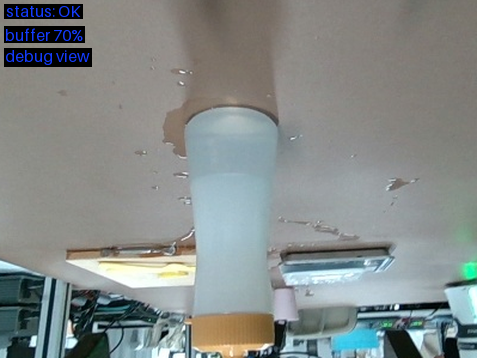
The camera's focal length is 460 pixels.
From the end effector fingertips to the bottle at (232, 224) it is 14 cm.
